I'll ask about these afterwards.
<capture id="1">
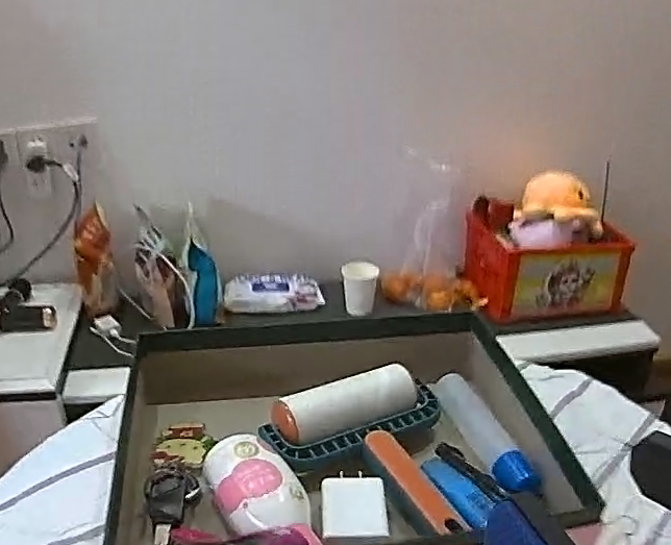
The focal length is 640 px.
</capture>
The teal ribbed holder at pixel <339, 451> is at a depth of 16.1 in.
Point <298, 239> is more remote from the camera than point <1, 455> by 13.4 in.
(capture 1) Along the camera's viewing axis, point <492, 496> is 15.1 in out.
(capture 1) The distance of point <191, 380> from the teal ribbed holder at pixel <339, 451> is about 5.6 in.
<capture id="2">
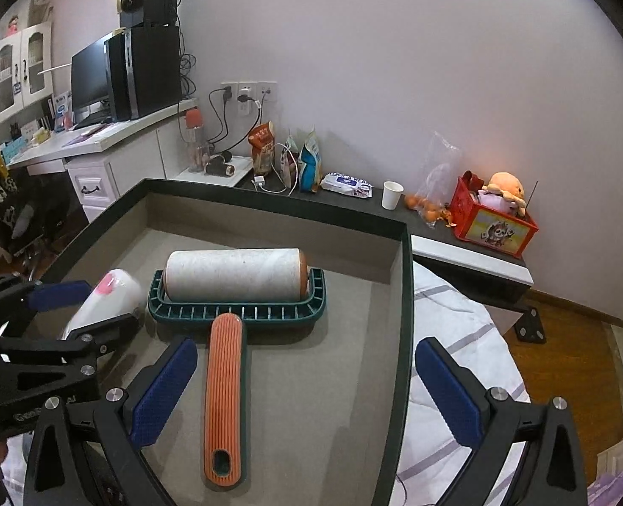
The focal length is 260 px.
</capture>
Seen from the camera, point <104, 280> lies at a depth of 5.7 in.
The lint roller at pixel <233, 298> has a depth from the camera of 6.7 in.
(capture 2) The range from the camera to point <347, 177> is 39.2 in.
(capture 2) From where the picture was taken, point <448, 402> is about 2.8 in away.
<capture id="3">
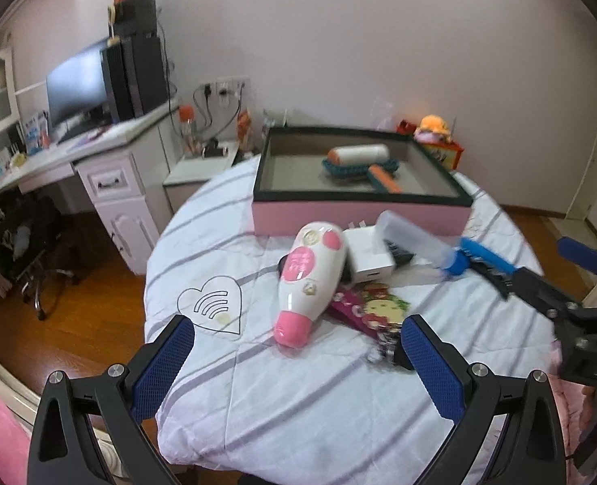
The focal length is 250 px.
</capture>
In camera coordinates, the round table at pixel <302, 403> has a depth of 6.1 in.
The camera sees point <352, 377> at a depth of 6.7 in.
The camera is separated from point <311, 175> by 15.1 in.
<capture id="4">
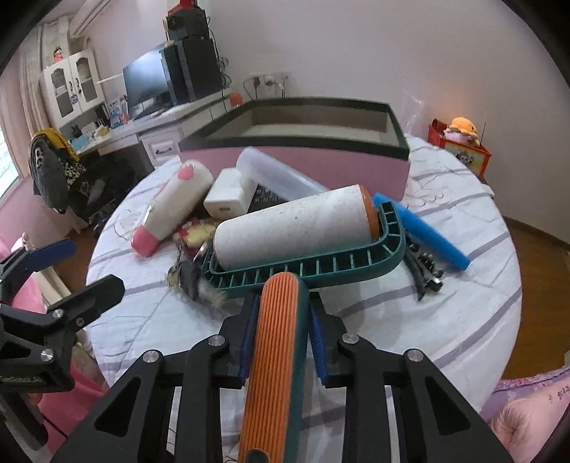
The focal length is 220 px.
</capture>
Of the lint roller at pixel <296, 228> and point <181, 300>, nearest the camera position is the lint roller at pixel <296, 228>.
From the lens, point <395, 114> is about 34.6 in away.
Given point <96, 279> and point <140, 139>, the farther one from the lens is point <140, 139>.
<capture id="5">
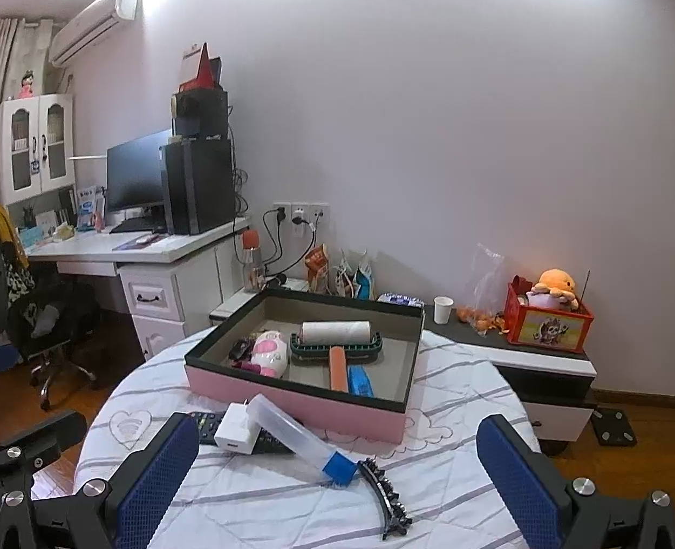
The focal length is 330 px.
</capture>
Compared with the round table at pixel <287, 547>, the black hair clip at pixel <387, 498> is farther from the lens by 1.7 in.
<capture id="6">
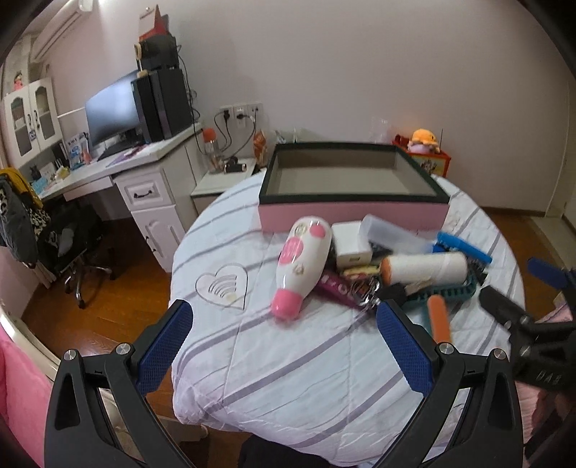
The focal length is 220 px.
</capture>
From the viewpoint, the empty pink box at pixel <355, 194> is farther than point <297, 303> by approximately 2.5 in.
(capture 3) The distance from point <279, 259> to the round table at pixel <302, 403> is 5.8 in.
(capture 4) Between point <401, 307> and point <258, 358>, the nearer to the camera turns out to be point <258, 358>.
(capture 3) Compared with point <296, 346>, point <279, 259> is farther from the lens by 3.1 in.
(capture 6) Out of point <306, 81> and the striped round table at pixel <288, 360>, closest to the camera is the striped round table at pixel <288, 360>.
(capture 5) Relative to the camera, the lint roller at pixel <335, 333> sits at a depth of 18.4 in.
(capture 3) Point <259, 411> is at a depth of 5.8 in.
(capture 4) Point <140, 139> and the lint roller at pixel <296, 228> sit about 46.0 in from each other.
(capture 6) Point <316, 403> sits 5.5 in from the camera.
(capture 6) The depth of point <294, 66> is 35.7 in.
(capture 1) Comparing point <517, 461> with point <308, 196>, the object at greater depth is point <308, 196>.
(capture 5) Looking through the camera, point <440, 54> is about 39.7 in away.
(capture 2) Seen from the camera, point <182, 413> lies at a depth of 5.0 in.
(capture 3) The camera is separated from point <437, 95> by 39.2 in.
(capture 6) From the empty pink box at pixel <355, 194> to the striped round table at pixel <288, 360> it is 8.1 in.
